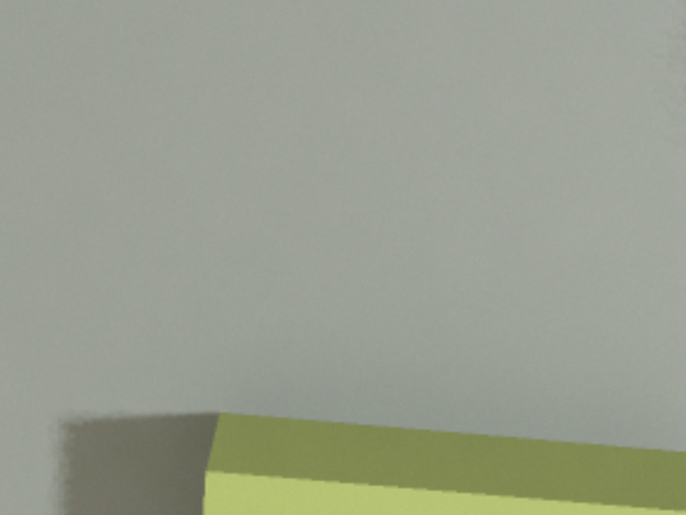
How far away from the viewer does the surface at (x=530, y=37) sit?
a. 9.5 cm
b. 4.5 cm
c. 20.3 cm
c. 20.3 cm
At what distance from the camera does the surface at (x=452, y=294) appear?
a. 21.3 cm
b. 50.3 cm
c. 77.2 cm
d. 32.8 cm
a. 21.3 cm
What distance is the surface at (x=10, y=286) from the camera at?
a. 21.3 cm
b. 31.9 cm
a. 21.3 cm
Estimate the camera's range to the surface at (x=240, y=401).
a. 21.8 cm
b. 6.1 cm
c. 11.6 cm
a. 21.8 cm
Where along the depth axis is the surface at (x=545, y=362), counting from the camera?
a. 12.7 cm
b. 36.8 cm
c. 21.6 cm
c. 21.6 cm
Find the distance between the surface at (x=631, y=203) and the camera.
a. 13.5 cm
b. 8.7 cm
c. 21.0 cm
c. 21.0 cm
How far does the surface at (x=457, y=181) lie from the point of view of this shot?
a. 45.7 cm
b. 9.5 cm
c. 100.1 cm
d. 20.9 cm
d. 20.9 cm
